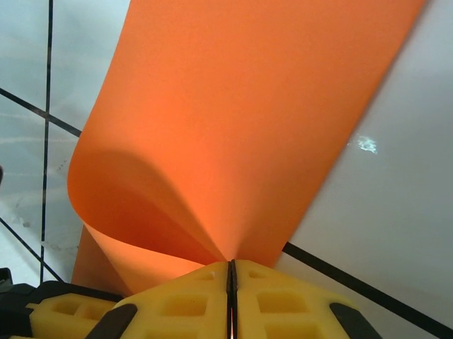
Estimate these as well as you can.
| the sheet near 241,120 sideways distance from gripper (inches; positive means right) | 0.1 |
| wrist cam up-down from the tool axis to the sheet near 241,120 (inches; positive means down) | -1.9 |
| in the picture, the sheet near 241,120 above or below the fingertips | above |
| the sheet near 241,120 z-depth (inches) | 3.5 |
